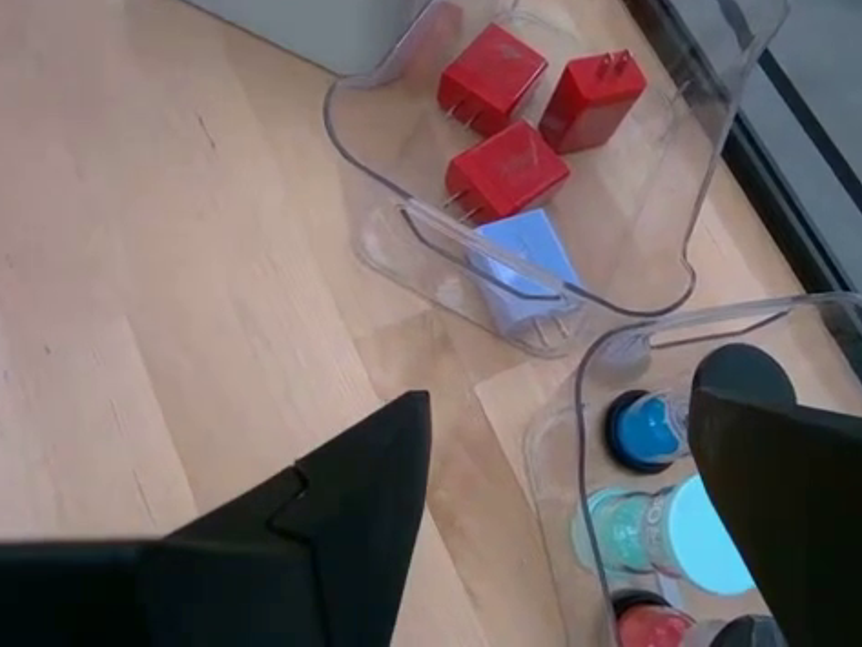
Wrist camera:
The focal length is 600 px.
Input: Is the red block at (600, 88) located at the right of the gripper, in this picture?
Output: yes
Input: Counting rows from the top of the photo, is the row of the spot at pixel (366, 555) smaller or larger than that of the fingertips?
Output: larger
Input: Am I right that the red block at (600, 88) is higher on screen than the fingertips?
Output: yes
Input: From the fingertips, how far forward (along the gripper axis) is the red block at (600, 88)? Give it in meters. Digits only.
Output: 0.266
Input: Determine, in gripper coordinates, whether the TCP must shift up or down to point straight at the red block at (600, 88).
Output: up
